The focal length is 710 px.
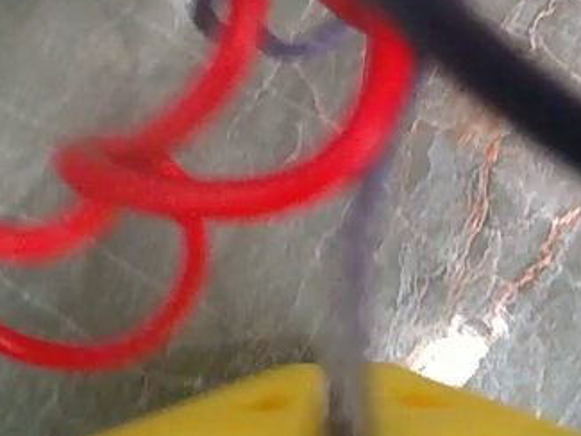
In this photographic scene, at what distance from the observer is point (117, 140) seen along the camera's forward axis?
0.096 metres

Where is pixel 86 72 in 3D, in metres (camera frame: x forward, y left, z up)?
(0.095, 0.027, 0.020)

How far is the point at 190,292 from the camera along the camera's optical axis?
9.8 cm

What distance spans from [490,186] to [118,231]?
5.7cm

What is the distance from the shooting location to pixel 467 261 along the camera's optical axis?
109 millimetres

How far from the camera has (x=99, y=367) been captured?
9.5 centimetres

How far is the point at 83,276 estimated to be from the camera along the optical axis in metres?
0.094

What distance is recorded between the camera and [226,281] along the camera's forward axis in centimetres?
9.9

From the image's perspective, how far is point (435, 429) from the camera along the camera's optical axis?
74 mm

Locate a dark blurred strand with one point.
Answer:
[574,134]

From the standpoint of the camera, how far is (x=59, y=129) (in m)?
0.094

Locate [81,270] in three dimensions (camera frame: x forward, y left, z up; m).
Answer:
(0.094, 0.027, -0.007)

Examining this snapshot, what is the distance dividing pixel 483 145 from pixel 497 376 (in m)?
0.036

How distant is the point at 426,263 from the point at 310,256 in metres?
0.018
